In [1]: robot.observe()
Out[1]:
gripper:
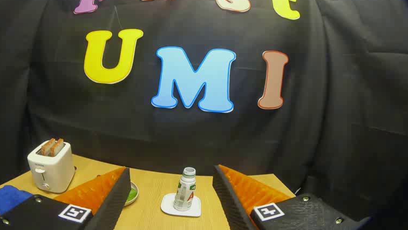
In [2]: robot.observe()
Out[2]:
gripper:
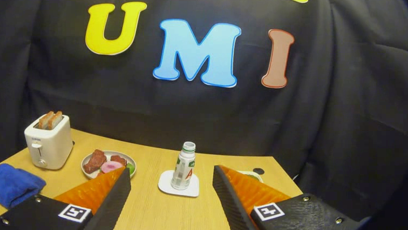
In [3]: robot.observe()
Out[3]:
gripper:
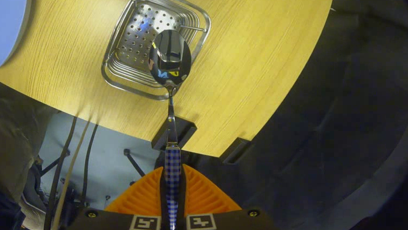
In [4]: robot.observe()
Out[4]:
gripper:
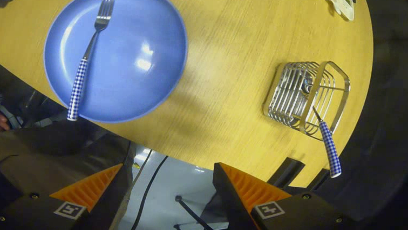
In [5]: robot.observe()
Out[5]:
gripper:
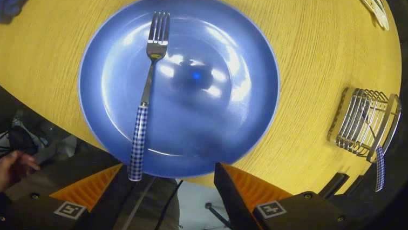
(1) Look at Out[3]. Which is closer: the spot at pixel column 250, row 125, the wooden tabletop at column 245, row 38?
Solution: The wooden tabletop at column 245, row 38.
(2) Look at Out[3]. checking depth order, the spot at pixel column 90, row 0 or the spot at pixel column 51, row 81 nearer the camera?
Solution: The spot at pixel column 90, row 0.
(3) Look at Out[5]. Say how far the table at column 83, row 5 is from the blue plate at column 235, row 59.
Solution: 8.3in.
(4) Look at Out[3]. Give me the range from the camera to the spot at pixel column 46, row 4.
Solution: 4.7in.
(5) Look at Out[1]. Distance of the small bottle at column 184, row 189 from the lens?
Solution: 19.8in.
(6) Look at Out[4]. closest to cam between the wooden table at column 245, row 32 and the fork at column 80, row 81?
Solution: The fork.
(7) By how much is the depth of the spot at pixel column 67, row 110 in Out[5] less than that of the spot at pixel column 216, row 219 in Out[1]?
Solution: 12.9in.
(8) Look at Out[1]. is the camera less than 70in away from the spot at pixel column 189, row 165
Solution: Yes.
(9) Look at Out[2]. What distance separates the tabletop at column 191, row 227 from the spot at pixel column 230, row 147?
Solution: 19.5in.
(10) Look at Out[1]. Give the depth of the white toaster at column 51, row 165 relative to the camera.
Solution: 15.2in.
